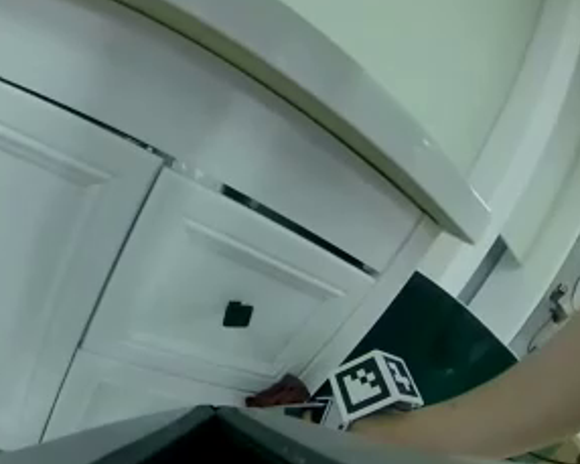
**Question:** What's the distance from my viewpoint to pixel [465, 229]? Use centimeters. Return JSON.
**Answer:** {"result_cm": 36.2}

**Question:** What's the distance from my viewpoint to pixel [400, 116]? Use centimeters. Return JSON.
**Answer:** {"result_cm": 26.8}

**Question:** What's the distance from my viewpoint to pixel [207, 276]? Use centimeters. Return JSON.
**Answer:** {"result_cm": 29.3}

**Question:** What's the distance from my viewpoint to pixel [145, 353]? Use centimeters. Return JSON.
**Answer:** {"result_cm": 29.5}

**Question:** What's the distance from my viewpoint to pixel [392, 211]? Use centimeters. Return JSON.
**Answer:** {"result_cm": 35.8}

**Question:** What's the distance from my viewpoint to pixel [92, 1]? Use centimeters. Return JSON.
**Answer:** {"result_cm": 17.0}

